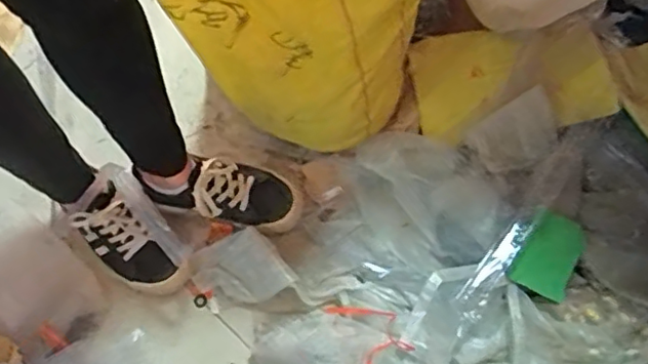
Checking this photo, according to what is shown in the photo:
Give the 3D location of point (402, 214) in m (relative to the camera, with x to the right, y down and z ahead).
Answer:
(0.121, 0.051, 0.948)

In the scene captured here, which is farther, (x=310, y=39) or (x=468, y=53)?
(x=468, y=53)

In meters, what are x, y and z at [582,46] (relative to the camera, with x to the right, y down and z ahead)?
(0.415, -0.216, 0.987)

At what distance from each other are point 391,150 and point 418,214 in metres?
0.113

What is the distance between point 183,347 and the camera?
3.122 feet

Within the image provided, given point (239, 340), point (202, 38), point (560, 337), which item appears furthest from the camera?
point (239, 340)

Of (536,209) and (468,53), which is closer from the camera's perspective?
(536,209)

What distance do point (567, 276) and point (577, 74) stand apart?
316 millimetres

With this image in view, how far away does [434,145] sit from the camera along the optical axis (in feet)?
3.173

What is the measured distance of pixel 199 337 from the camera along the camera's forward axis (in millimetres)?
954

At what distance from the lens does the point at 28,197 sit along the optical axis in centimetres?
103.3

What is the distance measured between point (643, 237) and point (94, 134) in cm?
91.0

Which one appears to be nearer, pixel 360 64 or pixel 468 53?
pixel 360 64

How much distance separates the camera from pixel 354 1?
2.490 feet

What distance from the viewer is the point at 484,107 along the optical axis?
977mm

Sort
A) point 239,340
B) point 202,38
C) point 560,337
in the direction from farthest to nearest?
point 239,340 > point 560,337 > point 202,38

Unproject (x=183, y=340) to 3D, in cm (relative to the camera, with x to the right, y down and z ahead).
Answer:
(-21.5, 24.4, 95.3)

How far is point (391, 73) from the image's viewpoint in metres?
0.911

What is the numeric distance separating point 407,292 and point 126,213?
1.441 ft

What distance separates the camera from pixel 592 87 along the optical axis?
0.947 m

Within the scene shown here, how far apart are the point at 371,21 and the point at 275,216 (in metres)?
0.345

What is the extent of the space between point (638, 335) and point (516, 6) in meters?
0.493

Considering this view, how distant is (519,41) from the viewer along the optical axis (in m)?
0.994
